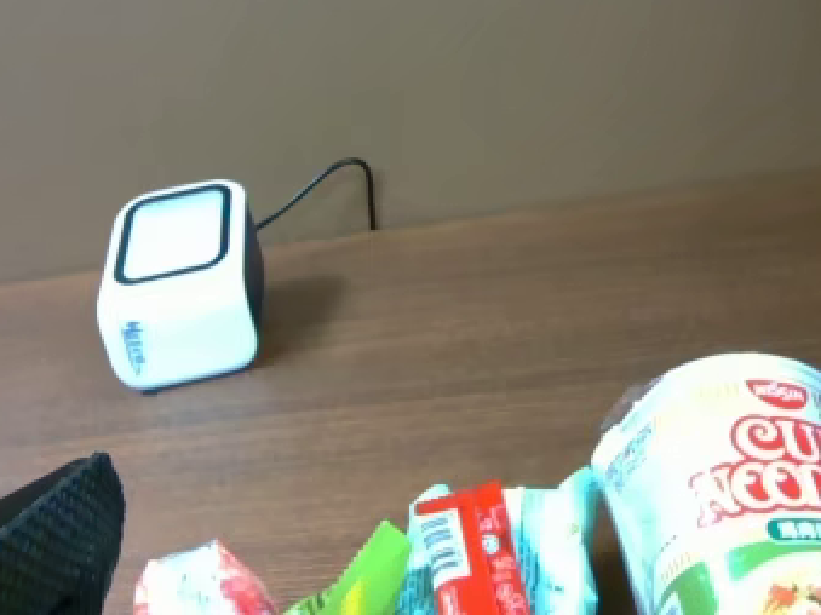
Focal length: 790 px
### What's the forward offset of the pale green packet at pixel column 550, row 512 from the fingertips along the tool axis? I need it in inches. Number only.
6

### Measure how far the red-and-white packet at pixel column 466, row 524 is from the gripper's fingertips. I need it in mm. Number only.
207

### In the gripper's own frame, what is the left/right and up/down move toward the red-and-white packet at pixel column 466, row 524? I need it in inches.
left 1, down 6

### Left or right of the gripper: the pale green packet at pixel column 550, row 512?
right

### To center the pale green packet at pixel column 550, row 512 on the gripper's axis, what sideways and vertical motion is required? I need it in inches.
right 1, down 6

